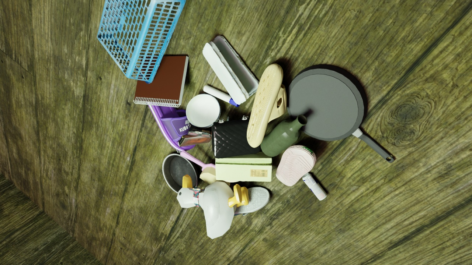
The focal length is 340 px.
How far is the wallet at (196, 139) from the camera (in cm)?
121.1
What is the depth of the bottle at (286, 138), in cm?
100.6
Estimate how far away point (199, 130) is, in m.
1.147
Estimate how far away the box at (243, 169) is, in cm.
113.2
